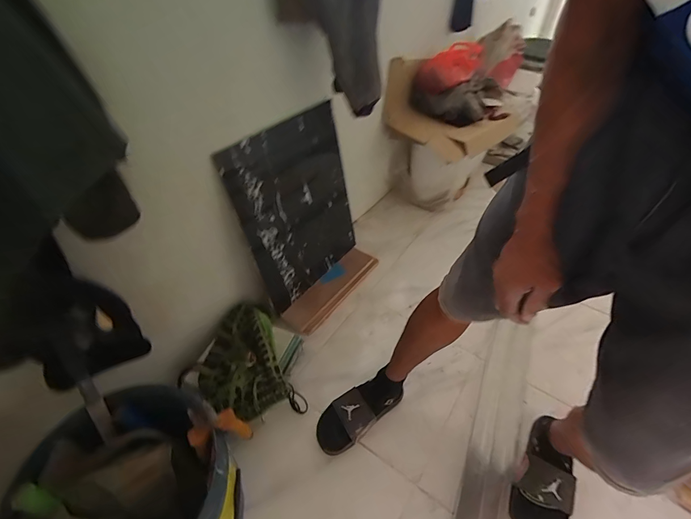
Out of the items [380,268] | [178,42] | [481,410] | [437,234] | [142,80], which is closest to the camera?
[178,42]

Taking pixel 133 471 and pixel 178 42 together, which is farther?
pixel 178 42

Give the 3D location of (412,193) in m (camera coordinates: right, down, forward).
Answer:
(0.313, -0.308, 1.594)

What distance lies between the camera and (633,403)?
15.83 inches

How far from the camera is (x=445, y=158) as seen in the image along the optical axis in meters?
1.273

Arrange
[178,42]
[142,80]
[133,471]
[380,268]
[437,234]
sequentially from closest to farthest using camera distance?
1. [133,471]
2. [178,42]
3. [142,80]
4. [380,268]
5. [437,234]

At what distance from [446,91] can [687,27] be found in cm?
122.4

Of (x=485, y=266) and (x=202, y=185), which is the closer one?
(x=485, y=266)

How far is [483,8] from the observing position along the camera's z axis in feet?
4.774

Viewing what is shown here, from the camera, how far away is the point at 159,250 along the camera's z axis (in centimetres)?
81.7

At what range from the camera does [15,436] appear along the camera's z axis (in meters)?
0.598

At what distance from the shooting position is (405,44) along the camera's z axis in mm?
1304

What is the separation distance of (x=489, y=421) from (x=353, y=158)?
969 mm

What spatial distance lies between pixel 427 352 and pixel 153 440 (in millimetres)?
529

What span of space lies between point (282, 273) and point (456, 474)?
0.683 metres

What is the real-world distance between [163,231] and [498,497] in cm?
97.1

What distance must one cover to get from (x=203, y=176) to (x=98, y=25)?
13.66 inches

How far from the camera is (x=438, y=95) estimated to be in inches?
52.09

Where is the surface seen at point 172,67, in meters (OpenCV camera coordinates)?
(-0.342, -0.378, 0.669)

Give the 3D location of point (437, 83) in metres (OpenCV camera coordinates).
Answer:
(0.360, -0.688, 1.325)

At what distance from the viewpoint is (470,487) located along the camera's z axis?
766 millimetres

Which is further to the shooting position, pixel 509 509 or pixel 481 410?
pixel 481 410

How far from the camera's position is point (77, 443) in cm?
57.6
